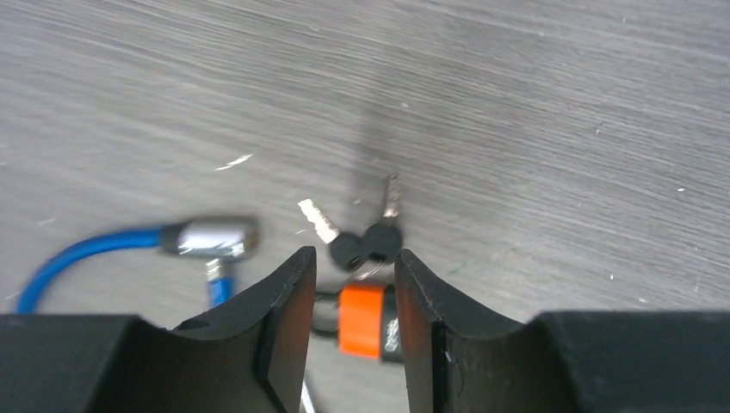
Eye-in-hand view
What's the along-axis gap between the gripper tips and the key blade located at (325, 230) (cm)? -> 5.9 centimeters
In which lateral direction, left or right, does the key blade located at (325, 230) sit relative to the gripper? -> left
